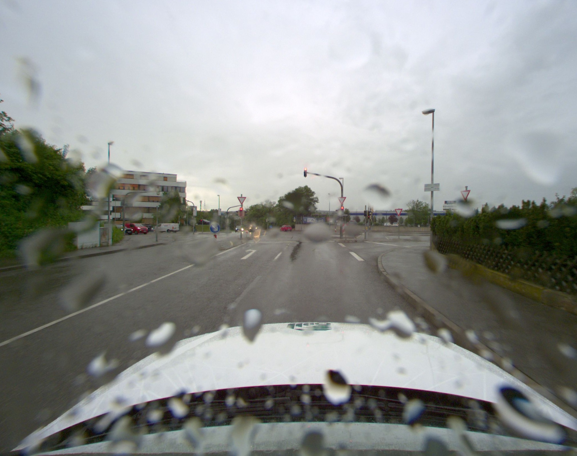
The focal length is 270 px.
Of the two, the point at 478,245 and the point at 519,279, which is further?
the point at 478,245

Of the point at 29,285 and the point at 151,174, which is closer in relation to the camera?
the point at 29,285

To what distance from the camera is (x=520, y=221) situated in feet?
17.0

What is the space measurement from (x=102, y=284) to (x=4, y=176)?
13.3 metres

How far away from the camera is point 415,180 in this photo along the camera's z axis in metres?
15.0

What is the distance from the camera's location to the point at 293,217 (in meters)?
72.7

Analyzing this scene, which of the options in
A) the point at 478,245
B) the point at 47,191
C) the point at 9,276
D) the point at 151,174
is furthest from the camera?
the point at 151,174

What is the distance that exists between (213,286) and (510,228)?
6956 mm

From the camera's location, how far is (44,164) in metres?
17.4

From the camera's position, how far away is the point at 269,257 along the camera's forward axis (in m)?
12.1

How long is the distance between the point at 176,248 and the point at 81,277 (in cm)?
750

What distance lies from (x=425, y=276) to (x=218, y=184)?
2113 centimetres

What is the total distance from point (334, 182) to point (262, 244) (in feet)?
31.7

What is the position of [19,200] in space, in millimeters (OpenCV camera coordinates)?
(-15830, -1644, 16963)

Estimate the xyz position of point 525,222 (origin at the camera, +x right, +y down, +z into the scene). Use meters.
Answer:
(4.71, -0.11, 5.02)

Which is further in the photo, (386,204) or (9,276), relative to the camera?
(386,204)

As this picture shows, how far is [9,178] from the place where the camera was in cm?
1561

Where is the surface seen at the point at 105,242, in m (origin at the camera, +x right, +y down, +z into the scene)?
(-12.09, 0.92, 18.75)

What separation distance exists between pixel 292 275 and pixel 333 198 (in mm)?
15079

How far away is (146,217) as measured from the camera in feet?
263

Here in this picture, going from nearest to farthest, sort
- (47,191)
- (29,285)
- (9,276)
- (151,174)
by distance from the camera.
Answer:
1. (29,285)
2. (9,276)
3. (47,191)
4. (151,174)

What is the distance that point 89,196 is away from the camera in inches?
1104

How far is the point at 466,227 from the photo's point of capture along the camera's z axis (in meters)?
7.69
